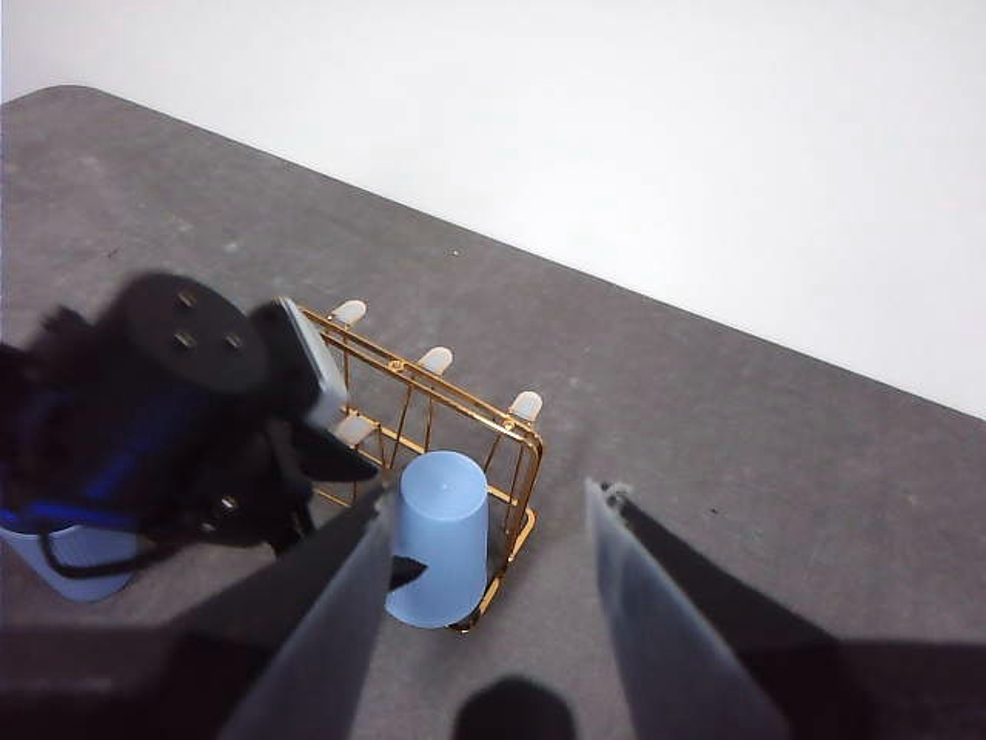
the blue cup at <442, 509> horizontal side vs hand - Left
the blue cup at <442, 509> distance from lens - 425 millimeters
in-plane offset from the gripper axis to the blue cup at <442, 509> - Left by 39 millimeters / down by 163 millimeters
